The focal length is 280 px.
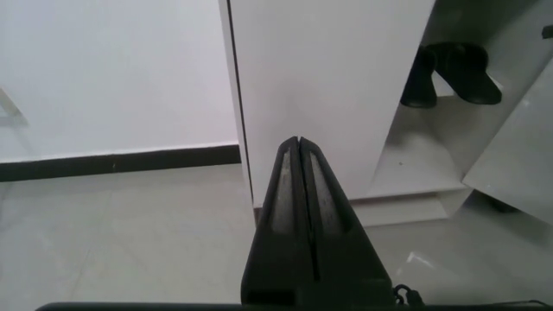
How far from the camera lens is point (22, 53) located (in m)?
0.639

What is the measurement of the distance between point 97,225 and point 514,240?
1149 millimetres

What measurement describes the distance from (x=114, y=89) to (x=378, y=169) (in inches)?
27.60

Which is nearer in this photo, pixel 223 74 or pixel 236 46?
pixel 236 46

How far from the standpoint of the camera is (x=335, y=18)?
0.368m

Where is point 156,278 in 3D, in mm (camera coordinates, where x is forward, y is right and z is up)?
(688, -285, -292)

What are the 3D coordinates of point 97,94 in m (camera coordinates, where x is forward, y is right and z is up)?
(0.720, -0.452, 0.168)

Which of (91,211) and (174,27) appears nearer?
(174,27)

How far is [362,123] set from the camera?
19.67 inches

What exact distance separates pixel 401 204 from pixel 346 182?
11.54 inches

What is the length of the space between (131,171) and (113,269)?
0.987 feet

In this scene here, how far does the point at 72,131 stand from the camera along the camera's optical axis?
30.83 inches

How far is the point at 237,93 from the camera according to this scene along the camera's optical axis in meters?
0.422

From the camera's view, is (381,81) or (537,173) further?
(537,173)

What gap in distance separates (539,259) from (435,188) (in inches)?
13.86

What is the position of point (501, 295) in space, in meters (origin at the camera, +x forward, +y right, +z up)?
(0.663, 0.550, -0.327)

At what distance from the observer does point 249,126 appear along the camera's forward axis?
18.64 inches

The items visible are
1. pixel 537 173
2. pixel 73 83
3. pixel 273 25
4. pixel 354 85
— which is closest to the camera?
pixel 273 25

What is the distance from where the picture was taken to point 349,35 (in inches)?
15.16

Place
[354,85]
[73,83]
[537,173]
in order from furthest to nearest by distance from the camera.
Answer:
[73,83], [537,173], [354,85]

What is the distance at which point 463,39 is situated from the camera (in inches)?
25.82

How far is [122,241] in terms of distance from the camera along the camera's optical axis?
750mm

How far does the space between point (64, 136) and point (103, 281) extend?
41.9 cm
